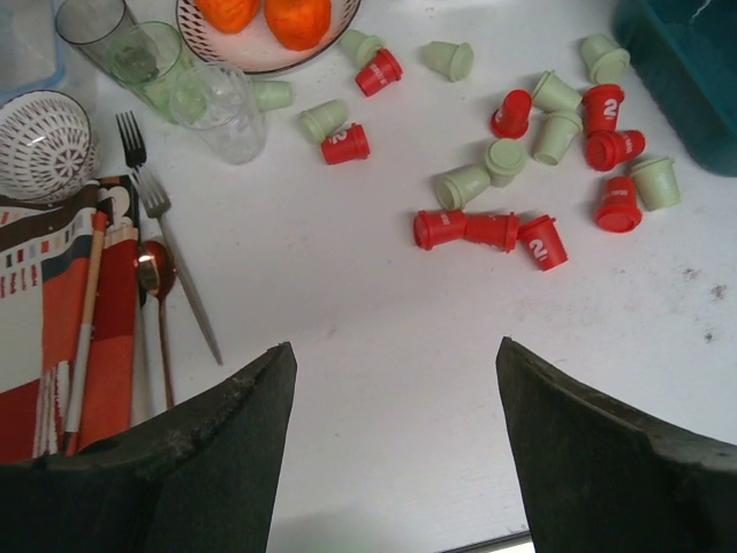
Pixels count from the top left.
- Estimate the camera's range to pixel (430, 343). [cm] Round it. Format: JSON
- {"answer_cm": 40}
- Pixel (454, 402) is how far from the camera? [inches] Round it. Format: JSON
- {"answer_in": 15}
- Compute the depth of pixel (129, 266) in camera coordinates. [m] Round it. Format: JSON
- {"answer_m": 0.42}
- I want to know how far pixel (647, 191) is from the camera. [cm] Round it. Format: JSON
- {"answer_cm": 40}
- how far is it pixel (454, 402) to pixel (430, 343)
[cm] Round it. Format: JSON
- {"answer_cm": 5}
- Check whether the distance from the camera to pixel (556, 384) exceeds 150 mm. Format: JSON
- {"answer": false}
